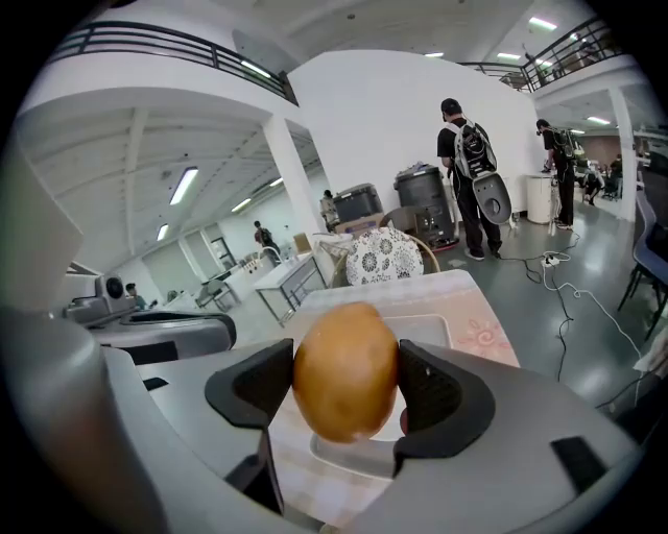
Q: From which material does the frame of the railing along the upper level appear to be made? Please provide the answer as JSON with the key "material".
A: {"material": "metal"}
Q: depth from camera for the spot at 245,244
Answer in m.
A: around 5.61 meters
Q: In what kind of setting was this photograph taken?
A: The photograph was taken in a large indoor workspace with white walls, a grey floor and an upper level with railings.
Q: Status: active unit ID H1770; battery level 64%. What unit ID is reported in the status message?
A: The reported unit ID is H1770.
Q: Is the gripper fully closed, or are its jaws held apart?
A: The gripper is partly open, with its jaws held apart by the object between them.
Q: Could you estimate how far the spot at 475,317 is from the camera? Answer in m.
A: around 0.29 meters
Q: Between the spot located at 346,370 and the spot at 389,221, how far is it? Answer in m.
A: around 1.81 meters
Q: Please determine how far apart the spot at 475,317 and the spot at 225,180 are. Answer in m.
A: around 4.54 meters
